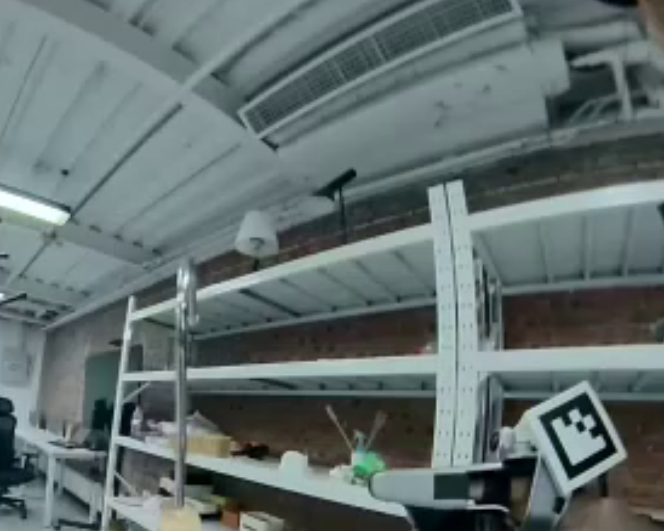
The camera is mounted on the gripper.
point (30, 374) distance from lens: 448.5 cm
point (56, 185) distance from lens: 241.2 cm
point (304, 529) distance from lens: 170.2 cm
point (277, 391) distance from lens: 214.0 cm
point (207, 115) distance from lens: 188.1 cm
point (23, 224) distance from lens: 248.9 cm
